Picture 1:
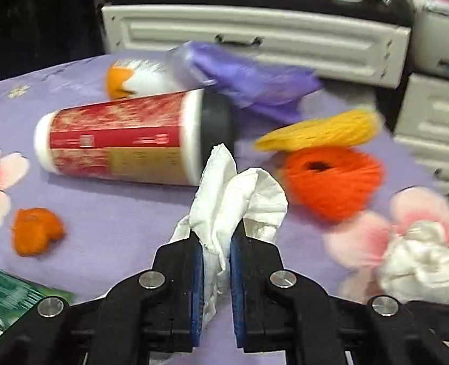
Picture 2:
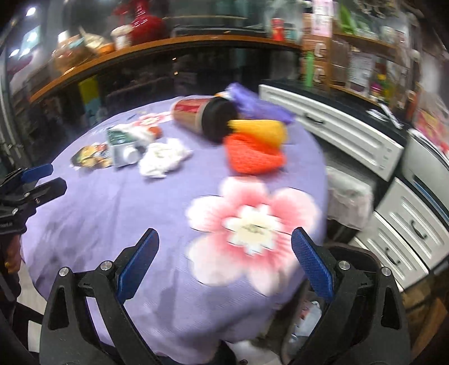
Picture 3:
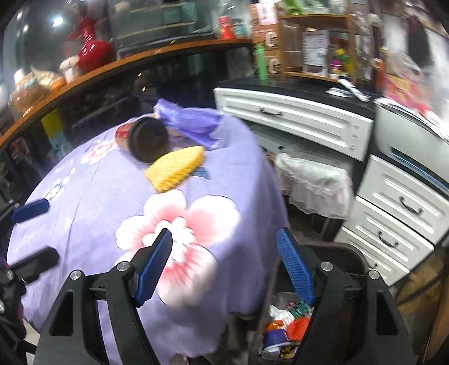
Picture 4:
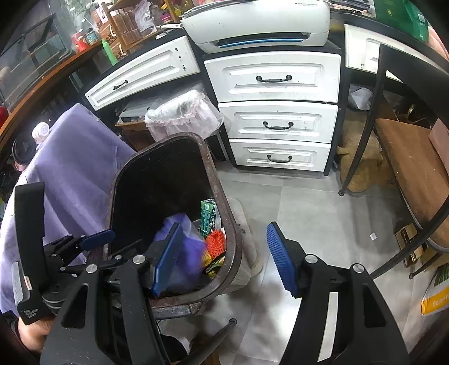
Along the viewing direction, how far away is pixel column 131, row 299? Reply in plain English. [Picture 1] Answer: The depth of pixel column 131, row 299 is 7.6 cm.
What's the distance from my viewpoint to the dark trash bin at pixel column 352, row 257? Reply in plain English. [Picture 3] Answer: The z-distance from the camera to the dark trash bin at pixel column 352, row 257 is 28.4 cm.
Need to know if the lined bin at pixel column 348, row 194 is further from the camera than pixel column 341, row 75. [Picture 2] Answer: no
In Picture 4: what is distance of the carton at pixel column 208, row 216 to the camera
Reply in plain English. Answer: Along the camera's viewing axis, the carton at pixel column 208, row 216 is 43.7 cm out.
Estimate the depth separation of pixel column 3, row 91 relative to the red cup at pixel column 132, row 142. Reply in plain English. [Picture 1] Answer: Relative to the red cup at pixel column 132, row 142, pixel column 3, row 91 is further back by 19.2 cm.
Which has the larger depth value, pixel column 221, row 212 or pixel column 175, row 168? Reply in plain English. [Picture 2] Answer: As for pixel column 221, row 212 and pixel column 175, row 168, the farther away is pixel column 175, row 168.
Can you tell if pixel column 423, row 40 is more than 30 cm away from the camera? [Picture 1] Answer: yes
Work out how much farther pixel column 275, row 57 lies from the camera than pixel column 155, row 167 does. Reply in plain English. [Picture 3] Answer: The depth of pixel column 275, row 57 minus the depth of pixel column 155, row 167 comes out to 47.4 cm.
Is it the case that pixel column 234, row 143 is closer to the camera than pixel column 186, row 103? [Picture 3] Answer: yes
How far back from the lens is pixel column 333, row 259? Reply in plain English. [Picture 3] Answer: The camera is separated from pixel column 333, row 259 by 32.1 cm.
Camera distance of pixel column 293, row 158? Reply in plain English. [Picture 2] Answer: The estimated depth of pixel column 293, row 158 from the camera is 28.2 cm.
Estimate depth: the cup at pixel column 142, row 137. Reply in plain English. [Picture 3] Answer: From the lens, the cup at pixel column 142, row 137 is about 29.0 cm away.
